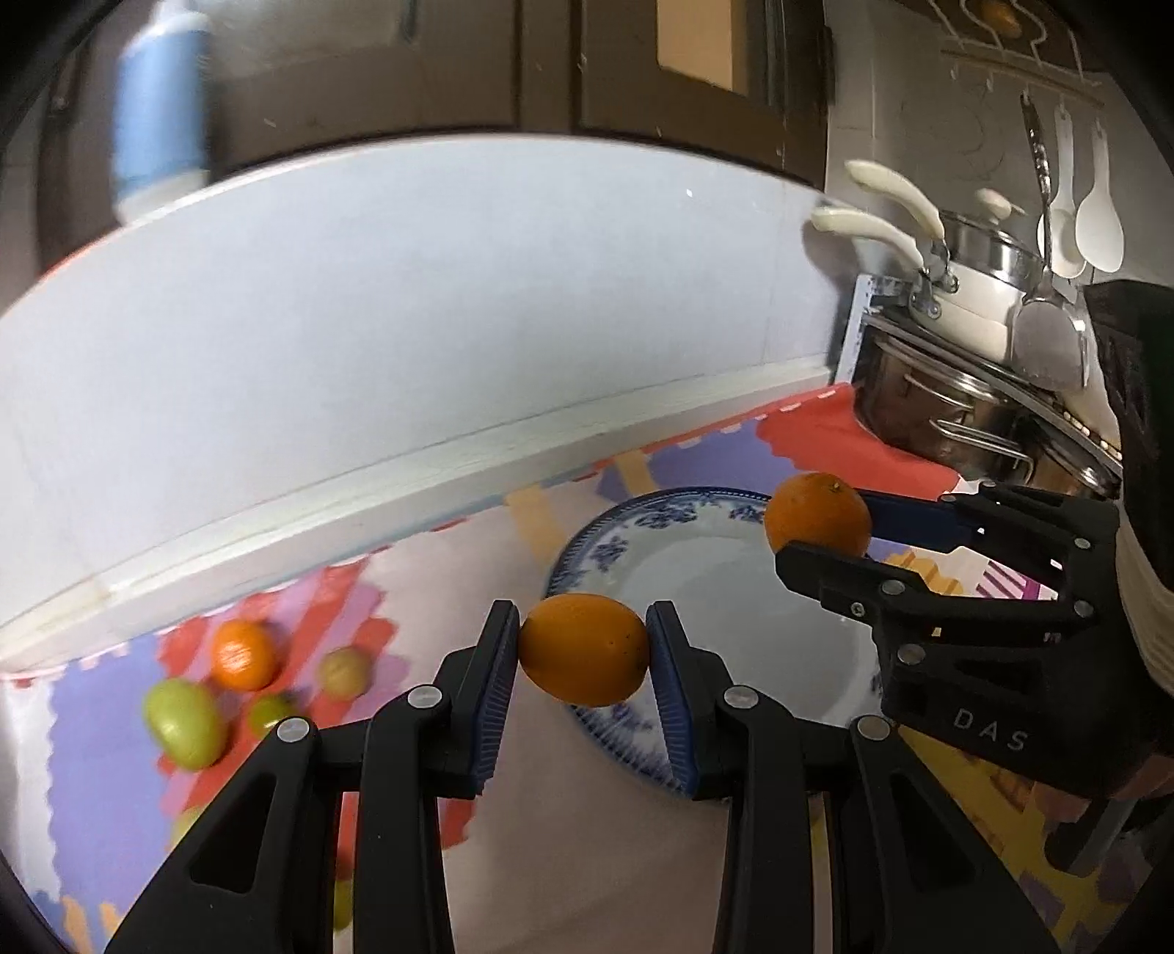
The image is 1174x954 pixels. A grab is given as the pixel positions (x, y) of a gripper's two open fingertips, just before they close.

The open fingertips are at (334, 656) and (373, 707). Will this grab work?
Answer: Yes

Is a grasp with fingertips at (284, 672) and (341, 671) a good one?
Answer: No

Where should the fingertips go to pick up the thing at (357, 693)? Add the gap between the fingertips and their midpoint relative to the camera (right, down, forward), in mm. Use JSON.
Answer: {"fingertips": [[346, 633], [349, 733]], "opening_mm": 63, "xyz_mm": [-121, 94, 197]}

